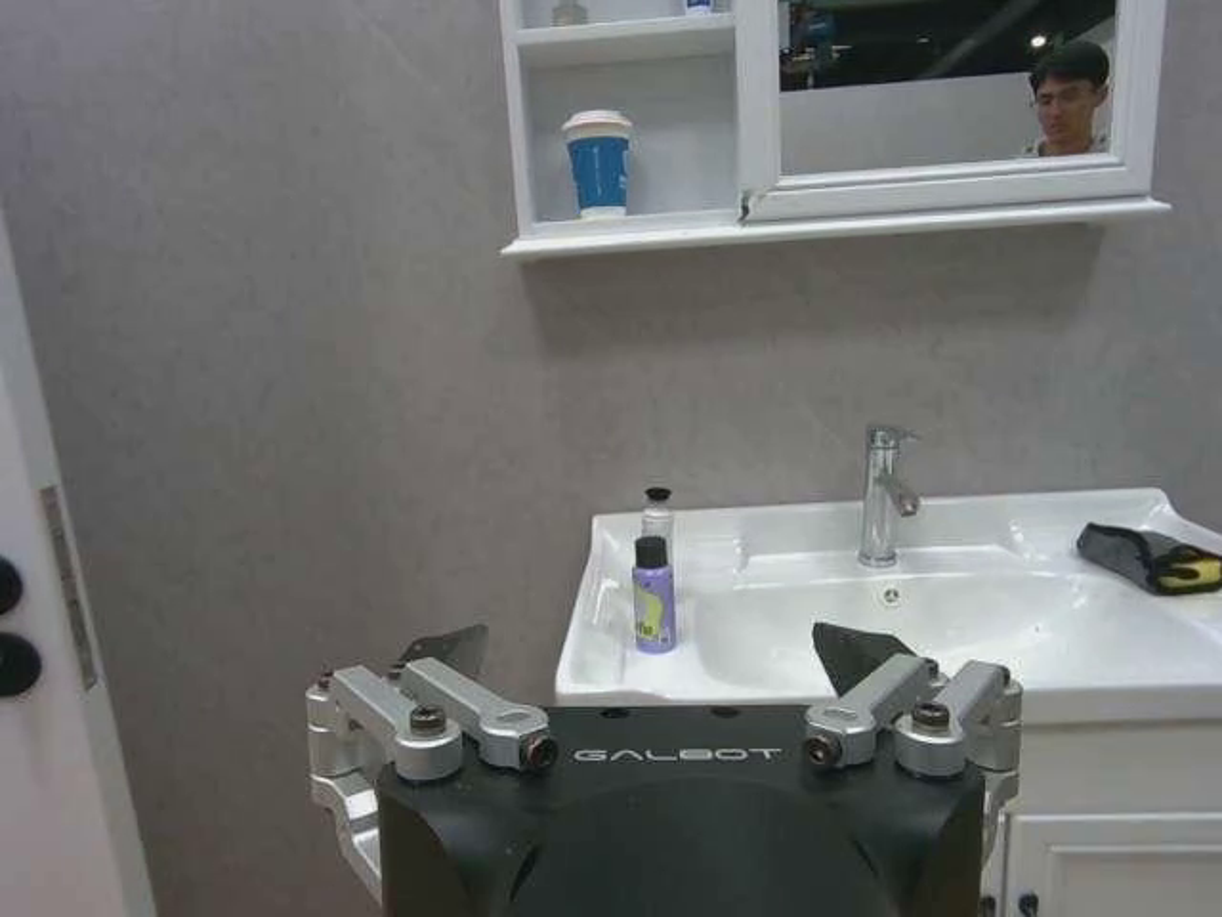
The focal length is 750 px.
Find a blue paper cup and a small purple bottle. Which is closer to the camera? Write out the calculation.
Blue paper cup: at (596, 134), depth ~ 92.1 cm
Small purple bottle: at (652, 574), depth ~ 79.2 cm
Compare the depths: 79.2 < 92.1
Closer: small purple bottle
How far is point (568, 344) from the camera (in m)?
1.065
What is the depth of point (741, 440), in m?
1.082
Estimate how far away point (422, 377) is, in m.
1.086
